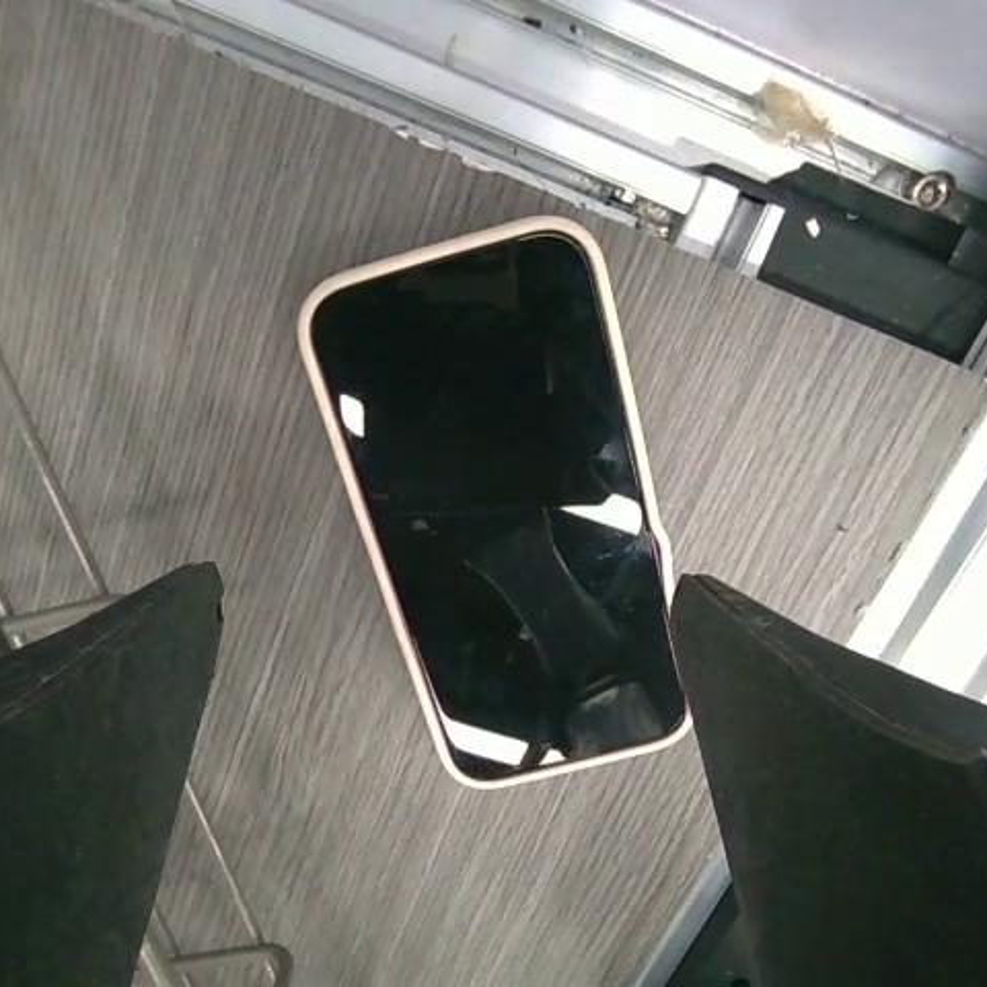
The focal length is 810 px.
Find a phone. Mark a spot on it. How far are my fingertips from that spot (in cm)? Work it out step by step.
Where the fingertips would meet: pixel (442, 590), depth ≈ 14.9 cm
Phone: pixel (494, 494), depth ≈ 20.9 cm
Forward = object depth - fingertip depth = 20.9 - 14.9 = 6.0 cm
Right of the fingertips ≈ 1.2 cm
Down from the fingertips ≈ -1.8 cm
Distance = sqrt(forward^2 + right^2 + down^2) = sqrt(6.0^2 + 1.2^2 + (-1.8)^2) = 6.4 cm
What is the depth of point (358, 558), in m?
0.225
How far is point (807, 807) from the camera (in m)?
0.092
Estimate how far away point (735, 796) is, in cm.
11.5
